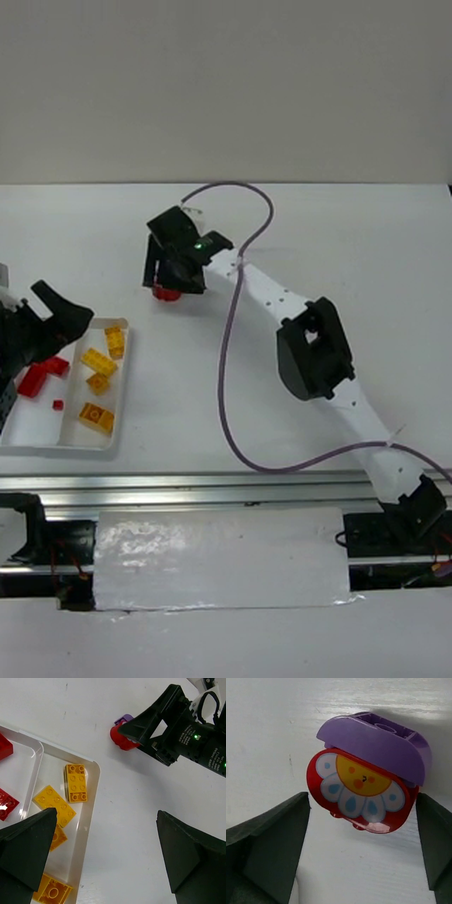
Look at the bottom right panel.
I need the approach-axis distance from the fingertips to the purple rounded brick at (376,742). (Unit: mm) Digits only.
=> 6
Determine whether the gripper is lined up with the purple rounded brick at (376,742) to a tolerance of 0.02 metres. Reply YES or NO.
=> NO
